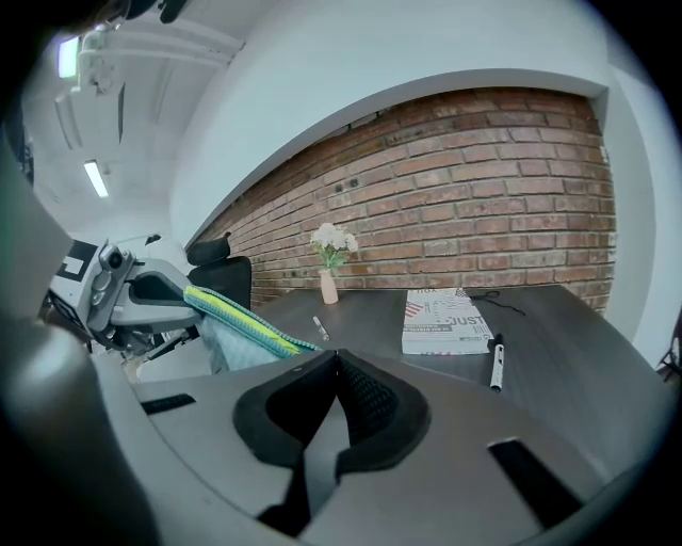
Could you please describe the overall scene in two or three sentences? A dark table stands in front of a red brick wall, holding a vase of pale flowers, a printed white box and a couple of pen-like items. On the left, a robotic gripper is holding a piece of light teal fabric with a yellow-green stripe along its edge. Part of a gripper fills the foreground, and there is a black chair and a white ceiling with bright lights in the background.
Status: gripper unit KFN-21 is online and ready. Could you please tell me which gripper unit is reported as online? The gripper unit reported as online is KFN-21.
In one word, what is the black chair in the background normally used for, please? Sitting
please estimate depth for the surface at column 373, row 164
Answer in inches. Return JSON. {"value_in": 21.1}
